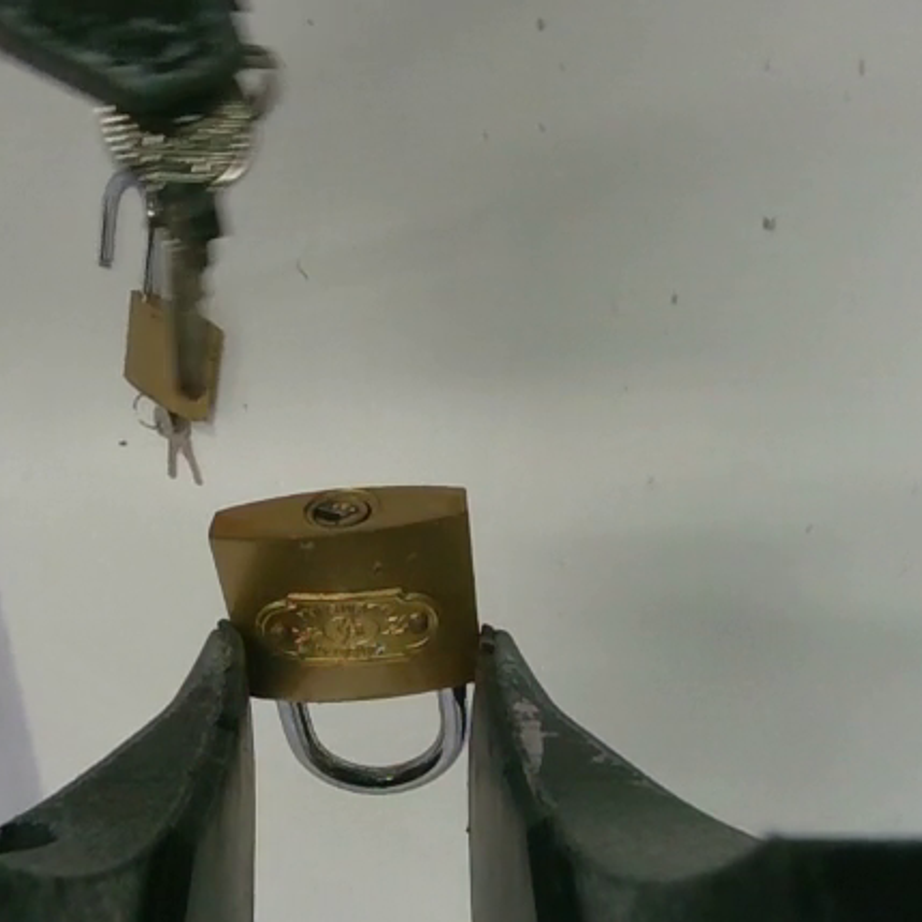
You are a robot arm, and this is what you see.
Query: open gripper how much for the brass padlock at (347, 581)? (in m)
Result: 0.036 m
